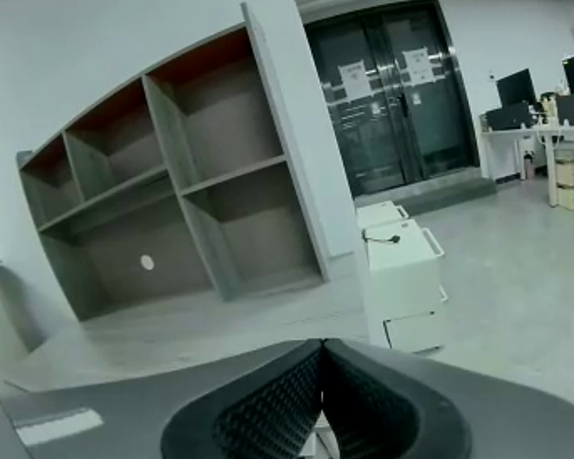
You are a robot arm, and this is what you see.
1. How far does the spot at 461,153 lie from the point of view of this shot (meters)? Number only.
2.792
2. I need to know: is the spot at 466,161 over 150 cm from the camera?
yes
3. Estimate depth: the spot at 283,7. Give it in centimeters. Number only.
48.8
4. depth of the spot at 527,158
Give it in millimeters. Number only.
2451
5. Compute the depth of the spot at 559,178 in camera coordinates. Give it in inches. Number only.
59.4
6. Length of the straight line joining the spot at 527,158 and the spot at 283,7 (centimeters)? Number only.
384.1
